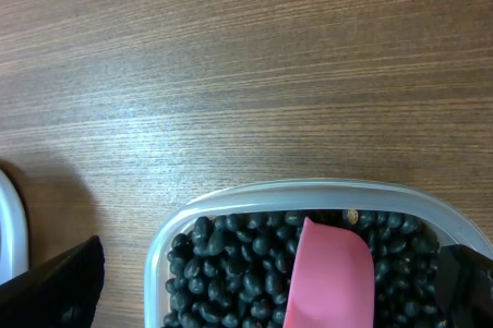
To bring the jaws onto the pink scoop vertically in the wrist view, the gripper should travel 5 centimeters down.
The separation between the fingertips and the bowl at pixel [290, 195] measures 6 centimeters.
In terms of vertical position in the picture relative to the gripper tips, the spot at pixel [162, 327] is further down.
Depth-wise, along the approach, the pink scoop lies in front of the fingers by 3 centimeters.
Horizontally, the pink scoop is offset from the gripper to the right.
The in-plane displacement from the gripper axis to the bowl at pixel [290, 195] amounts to 1 centimeter right and 2 centimeters down.
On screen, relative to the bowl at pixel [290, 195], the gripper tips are lower.
